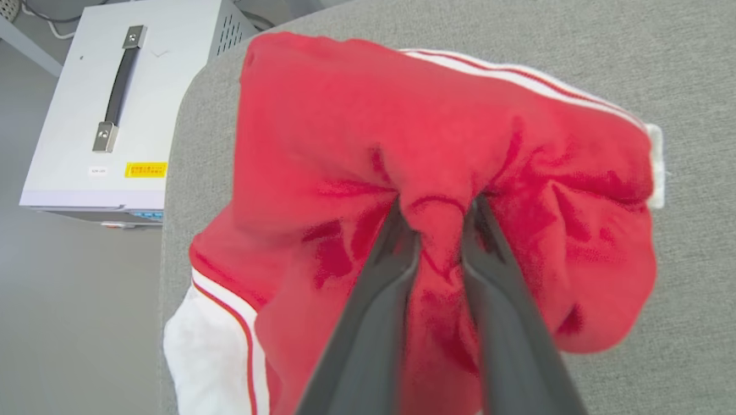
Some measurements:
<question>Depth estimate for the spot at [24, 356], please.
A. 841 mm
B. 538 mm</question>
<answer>A.</answer>
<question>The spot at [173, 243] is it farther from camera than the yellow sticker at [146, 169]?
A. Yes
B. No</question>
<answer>B.</answer>
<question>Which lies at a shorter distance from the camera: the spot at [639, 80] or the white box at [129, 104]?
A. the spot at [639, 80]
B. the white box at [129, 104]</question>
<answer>A.</answer>
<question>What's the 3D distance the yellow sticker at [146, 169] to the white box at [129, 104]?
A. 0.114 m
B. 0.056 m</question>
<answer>A.</answer>
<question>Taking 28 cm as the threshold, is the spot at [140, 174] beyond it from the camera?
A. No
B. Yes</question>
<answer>B.</answer>
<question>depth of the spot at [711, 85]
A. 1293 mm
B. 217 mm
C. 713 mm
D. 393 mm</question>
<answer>B.</answer>
